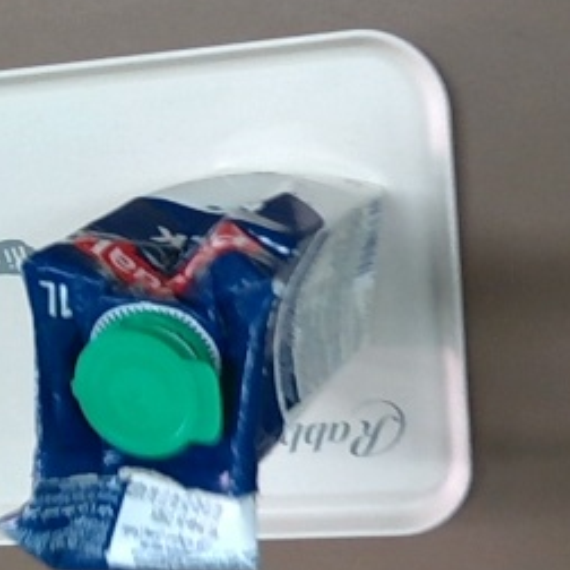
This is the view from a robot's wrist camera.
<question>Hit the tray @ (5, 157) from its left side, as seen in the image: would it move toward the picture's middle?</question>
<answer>Yes.</answer>
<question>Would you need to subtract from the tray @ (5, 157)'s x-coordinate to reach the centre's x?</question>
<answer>No.</answer>
